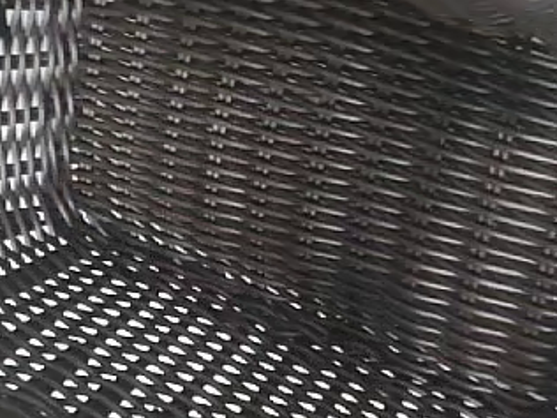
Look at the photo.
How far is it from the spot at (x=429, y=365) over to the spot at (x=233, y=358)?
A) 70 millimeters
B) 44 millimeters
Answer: A) 70 millimeters
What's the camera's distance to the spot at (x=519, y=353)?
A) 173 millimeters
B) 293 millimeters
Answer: B) 293 millimeters
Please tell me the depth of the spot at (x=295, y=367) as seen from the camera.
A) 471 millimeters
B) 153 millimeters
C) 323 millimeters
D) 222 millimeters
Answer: C) 323 millimeters
